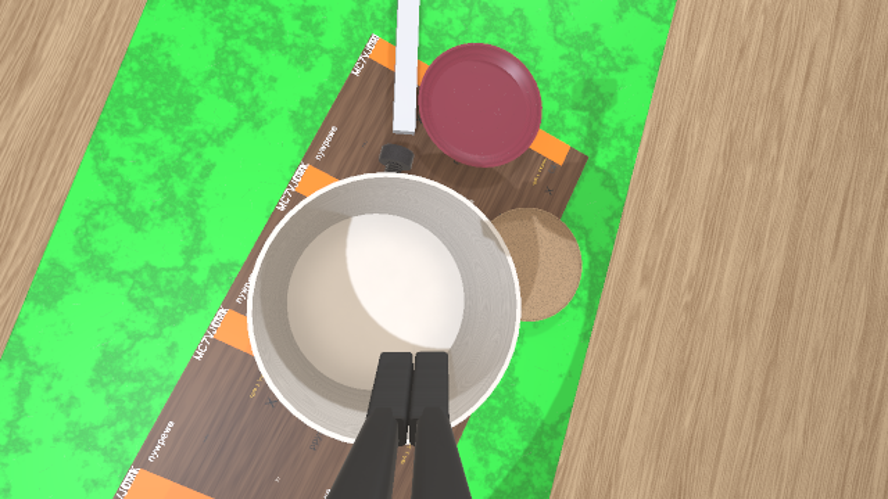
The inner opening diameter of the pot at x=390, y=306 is 20.9 centimetres.
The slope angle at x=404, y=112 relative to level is 0 deg.
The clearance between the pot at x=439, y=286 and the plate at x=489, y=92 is 8.3 centimetres.
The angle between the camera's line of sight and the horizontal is 78 deg.
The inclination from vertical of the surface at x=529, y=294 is 90 deg.
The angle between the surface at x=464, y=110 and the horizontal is 0 deg.
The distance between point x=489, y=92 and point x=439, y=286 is 24.7 centimetres.
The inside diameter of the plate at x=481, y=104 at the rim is 14.8 centimetres.
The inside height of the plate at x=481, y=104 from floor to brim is 1.0 centimetres.
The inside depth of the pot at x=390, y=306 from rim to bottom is 17.6 centimetres.
